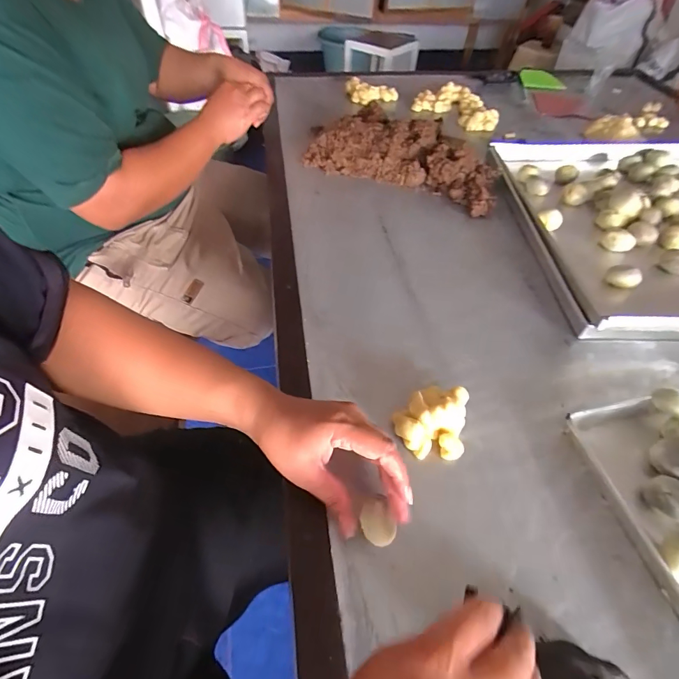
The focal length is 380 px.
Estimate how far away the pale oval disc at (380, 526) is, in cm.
32.6
